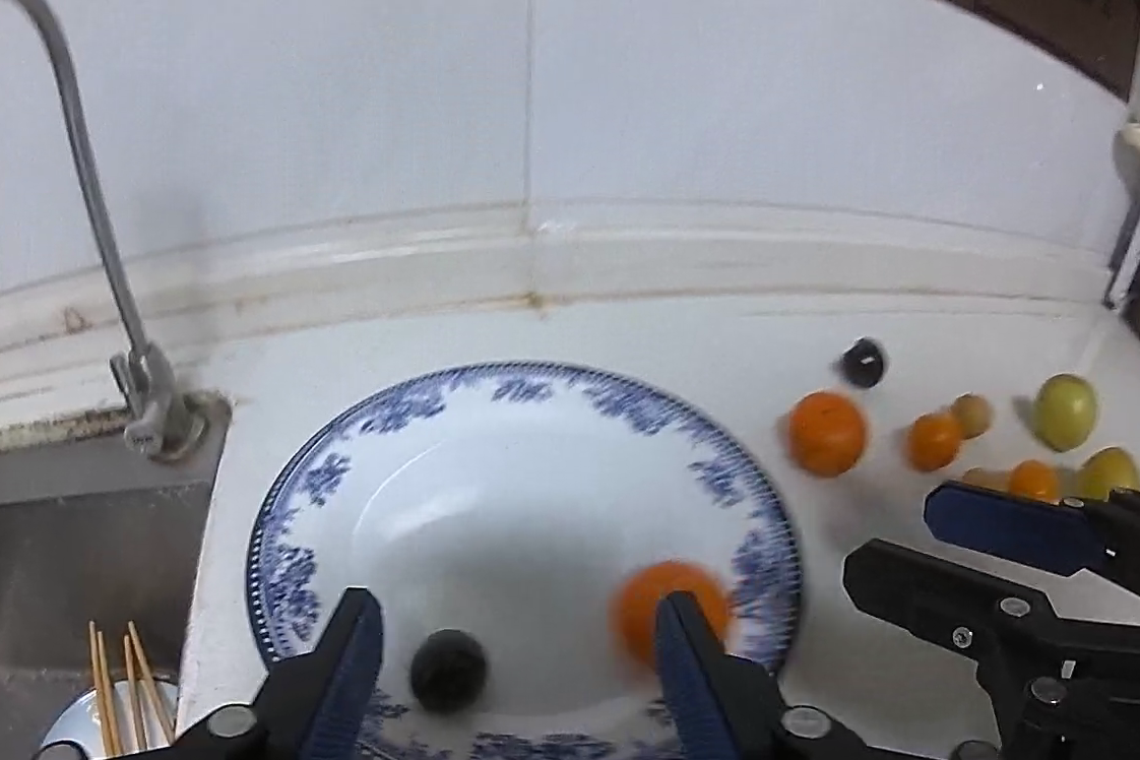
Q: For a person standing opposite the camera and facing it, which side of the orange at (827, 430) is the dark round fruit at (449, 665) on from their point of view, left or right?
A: Right.
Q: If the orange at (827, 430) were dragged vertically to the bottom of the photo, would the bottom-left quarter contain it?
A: No.
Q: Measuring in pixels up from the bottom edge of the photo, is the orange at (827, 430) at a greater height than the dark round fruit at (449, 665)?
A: Yes.
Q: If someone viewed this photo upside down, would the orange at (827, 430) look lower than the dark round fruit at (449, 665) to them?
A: Yes.
